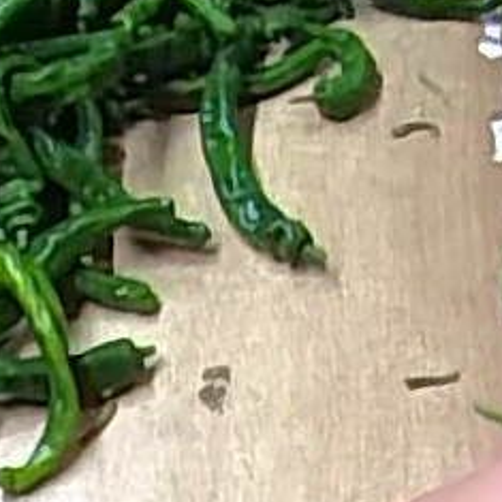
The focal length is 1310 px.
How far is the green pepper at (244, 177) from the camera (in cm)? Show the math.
Edges: (218, 53), (313, 268)
Actual span ≈ 13.4 cm
Span in pixels = sqrt((313 - 218)^2 + (268 - 53)^2) = 235 px
Distance from the camera = focal length * actual span / span in pixels = 1310 * 13.4 / 235 = 74.7 cm
